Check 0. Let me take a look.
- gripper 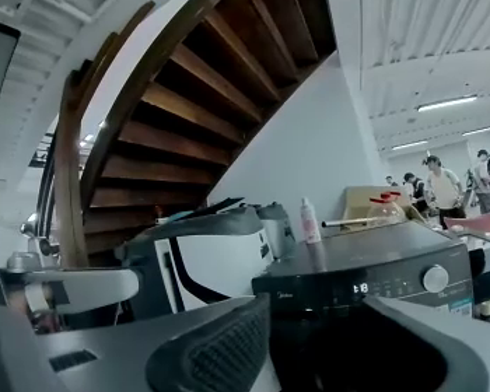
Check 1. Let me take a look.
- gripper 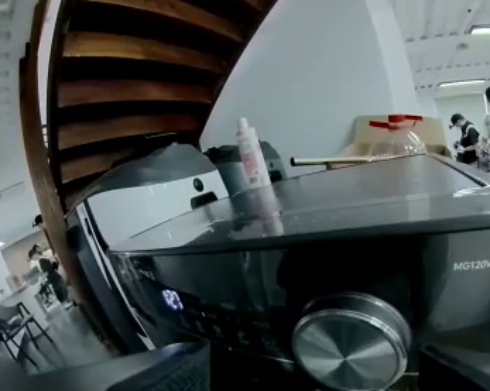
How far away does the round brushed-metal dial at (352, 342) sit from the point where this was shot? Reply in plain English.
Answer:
Estimated at 0.08 meters.
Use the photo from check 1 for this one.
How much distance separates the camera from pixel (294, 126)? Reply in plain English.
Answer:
Close to 1.61 meters.
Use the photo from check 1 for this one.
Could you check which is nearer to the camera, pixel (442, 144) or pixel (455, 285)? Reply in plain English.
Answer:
Pixel (455, 285) is in front.
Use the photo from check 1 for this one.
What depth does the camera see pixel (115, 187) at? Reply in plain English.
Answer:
Pixel (115, 187) sits about 0.70 meters away.
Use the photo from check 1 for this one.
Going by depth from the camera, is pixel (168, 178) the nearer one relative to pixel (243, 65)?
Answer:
yes
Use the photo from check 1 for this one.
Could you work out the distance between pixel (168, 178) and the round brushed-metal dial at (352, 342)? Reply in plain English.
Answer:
About 0.76 meters, straight-line.
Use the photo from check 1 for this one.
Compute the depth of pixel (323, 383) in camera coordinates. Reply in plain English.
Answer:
Somewhere near 0.10 meters.
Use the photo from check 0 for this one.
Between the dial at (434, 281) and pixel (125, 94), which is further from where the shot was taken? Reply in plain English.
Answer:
Pixel (125, 94), I'd say.
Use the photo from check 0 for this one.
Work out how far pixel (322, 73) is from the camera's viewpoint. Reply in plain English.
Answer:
1.87 meters, roughly.
